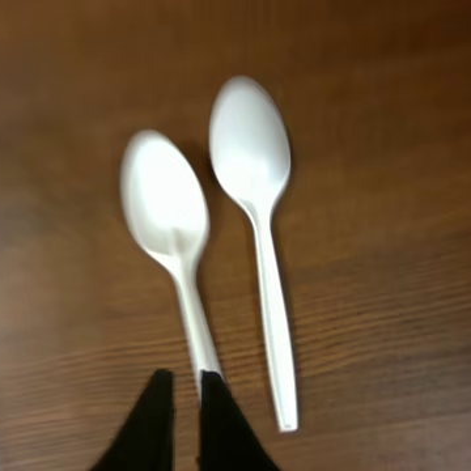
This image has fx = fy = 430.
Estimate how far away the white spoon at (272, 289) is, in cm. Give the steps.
Actual size: about 16.9 cm
Edge pixels: (237, 77), (296, 428)
Size in the image = sqrt((296 - 237)^2 + (428 - 77)^2) = 356 px
Depth = focal length * actual size / size in the image = 430 * 16.9 / 356 = 20.4 cm
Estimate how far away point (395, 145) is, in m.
0.20
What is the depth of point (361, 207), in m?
0.20
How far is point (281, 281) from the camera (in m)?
0.20
